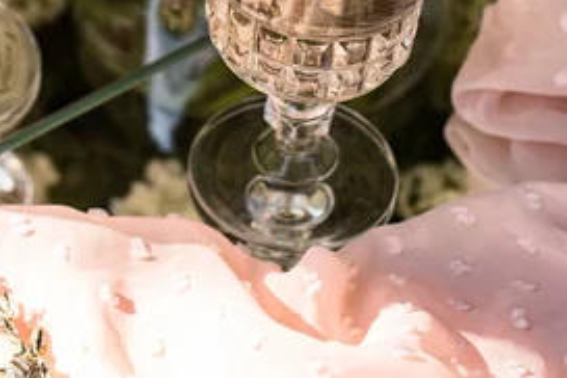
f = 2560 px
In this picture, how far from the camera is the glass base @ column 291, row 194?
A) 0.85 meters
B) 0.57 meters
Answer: A
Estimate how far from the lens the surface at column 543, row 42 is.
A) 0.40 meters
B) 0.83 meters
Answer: B
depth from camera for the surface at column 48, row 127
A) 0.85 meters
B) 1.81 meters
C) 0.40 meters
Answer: A
